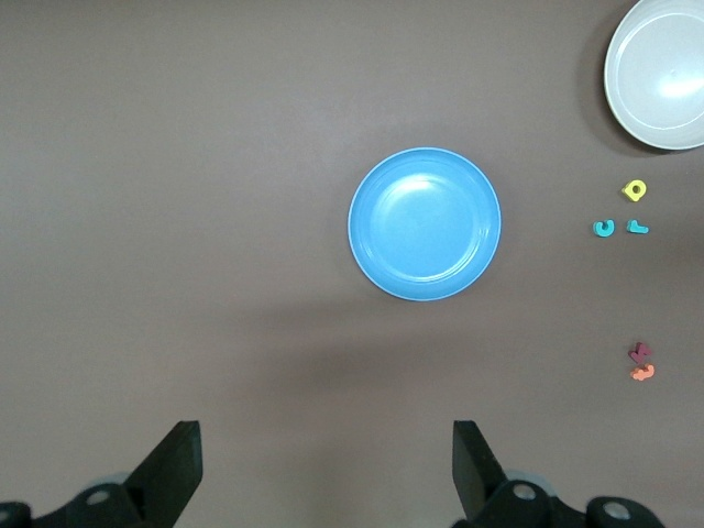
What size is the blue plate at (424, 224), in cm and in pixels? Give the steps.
Real size ≈ 19.8 cm
Opposite edges: (424, 147), (424, 300)
Size in the image = 300 - 147 = 153 px
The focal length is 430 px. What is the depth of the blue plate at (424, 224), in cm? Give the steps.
Distance from the camera = focal length × real size / size in the image = 430 × 19.8 / 153 = 55.6 cm
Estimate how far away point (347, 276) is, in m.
0.582
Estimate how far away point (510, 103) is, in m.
0.550
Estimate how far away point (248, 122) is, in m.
0.551
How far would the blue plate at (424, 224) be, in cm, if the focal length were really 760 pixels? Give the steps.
Distance from the camera = focal length × real size / size in the image = 760 × 19.8 / 153 = 98.4 cm
